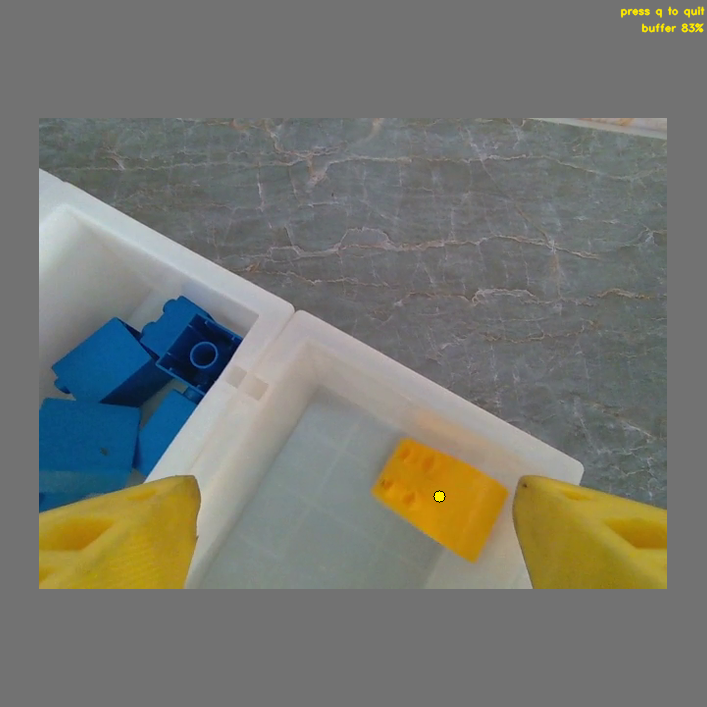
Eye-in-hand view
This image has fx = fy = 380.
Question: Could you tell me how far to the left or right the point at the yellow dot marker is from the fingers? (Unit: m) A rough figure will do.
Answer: right 0.04

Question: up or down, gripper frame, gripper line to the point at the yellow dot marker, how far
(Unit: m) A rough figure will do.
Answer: down 0.06

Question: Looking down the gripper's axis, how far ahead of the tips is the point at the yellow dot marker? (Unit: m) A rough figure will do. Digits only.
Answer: 0.06

